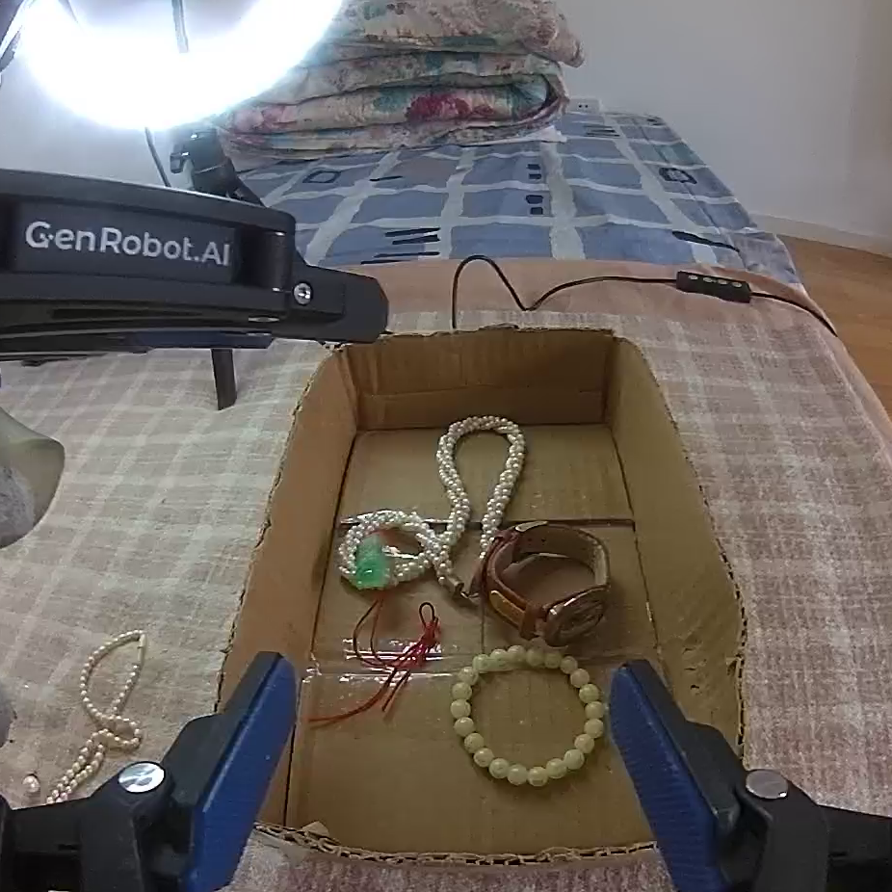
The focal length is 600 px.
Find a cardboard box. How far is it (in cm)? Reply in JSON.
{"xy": [390, 781], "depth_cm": 21.1}
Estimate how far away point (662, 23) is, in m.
1.020
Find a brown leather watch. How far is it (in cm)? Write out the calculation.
Location: (562, 620)
Opposite edges: (481, 560), (607, 601)
Size in pixels = √((607 − 481)² + (601 − 560)²) = 133 px
True size ≈ 5.6 cm
Distance = focal length × true size ÷ size in pixels = 600 × 5.6 ÷ 133 = 25.3 cm
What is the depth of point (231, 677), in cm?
18.8
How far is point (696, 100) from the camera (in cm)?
115.9
